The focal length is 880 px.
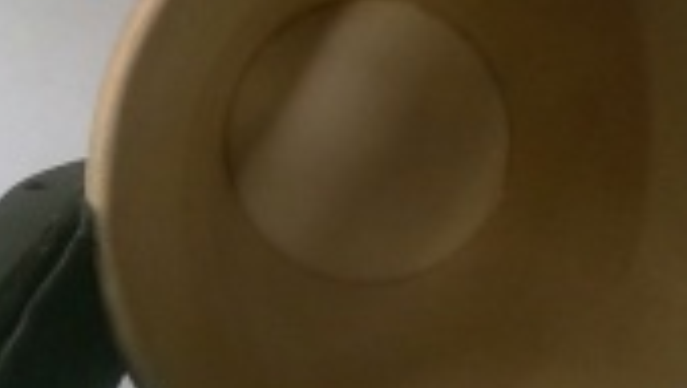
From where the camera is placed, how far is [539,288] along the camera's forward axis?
114 mm

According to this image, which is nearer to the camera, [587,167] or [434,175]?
[587,167]

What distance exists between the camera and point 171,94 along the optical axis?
90mm

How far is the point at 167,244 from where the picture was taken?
0.092 meters

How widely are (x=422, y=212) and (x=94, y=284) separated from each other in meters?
0.091

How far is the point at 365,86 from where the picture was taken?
0.514 ft

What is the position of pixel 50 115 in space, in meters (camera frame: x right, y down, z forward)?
(-0.054, -0.015, 0.160)

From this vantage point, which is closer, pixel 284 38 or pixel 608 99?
pixel 608 99

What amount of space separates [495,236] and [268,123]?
0.148ft

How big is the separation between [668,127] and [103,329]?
0.062 metres

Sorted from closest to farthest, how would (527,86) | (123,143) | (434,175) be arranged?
(123,143)
(527,86)
(434,175)

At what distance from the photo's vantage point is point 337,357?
11.8 cm

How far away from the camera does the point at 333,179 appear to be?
16.1 centimetres

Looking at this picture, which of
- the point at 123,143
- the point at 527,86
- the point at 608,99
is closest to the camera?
the point at 123,143

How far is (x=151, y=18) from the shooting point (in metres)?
0.071

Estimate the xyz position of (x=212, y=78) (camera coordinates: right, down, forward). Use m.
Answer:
(-0.017, -0.015, 0.115)

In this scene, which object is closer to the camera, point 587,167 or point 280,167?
point 587,167

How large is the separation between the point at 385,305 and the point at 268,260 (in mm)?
22

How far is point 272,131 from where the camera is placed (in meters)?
0.159

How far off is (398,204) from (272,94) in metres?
0.030

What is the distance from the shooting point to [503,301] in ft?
0.394

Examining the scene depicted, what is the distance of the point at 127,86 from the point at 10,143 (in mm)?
99

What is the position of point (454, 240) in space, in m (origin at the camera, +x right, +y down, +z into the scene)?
(0.020, 0.008, 0.162)
